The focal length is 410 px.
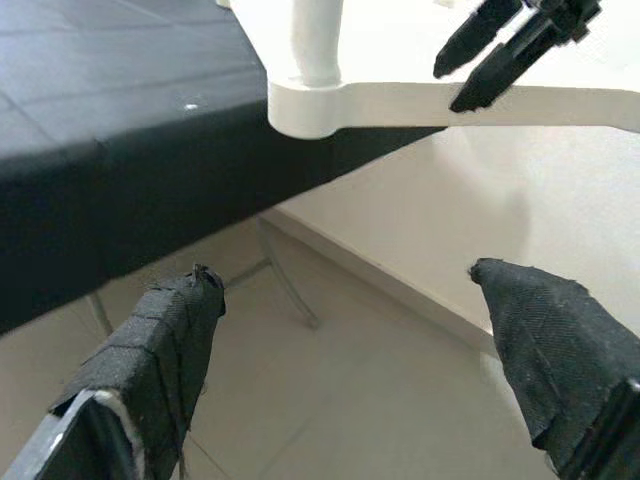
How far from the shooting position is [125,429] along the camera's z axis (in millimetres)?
61

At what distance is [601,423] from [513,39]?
0.242 metres

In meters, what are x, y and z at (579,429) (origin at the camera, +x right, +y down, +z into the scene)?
(0.040, 0.030, 0.065)

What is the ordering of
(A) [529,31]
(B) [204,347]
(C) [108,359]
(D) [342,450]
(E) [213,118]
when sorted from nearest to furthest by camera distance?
(C) [108,359] → (B) [204,347] → (A) [529,31] → (E) [213,118] → (D) [342,450]

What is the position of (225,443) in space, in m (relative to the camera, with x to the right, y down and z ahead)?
(-0.196, 0.400, 0.792)

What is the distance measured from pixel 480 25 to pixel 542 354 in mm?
296

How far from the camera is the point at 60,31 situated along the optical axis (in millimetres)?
437

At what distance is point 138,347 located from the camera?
6.6 centimetres

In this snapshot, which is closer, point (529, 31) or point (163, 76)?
point (529, 31)

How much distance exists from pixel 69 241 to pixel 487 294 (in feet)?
0.868

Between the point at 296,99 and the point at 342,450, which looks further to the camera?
the point at 342,450

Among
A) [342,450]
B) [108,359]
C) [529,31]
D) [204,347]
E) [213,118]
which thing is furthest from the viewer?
[342,450]

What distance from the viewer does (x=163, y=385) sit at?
7.0 cm

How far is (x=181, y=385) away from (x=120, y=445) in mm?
16

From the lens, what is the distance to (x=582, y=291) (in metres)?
0.076

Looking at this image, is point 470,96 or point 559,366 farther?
point 470,96

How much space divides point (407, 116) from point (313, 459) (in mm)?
719

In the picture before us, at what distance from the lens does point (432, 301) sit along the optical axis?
106.2 centimetres

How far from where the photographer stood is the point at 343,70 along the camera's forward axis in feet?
0.955

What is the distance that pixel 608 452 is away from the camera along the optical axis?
0.203 feet

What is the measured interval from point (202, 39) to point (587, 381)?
1.653 ft

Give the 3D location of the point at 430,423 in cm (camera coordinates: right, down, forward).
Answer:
(22.3, 39.3, 86.3)

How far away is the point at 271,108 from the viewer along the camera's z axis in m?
0.282
